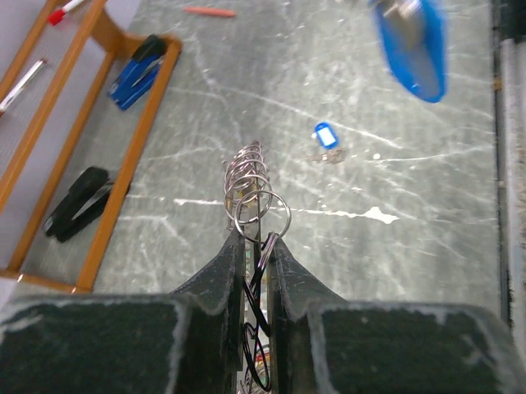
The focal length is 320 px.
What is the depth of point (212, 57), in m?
0.61
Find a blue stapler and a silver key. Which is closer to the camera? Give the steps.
Blue stapler: pixel (136, 80), depth: about 60.8 cm
Silver key: pixel (334, 156), depth: about 44.5 cm
Depths: 44.5 < 60.8
Closer to the camera: silver key
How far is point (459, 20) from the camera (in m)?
0.46
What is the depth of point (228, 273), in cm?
9.5
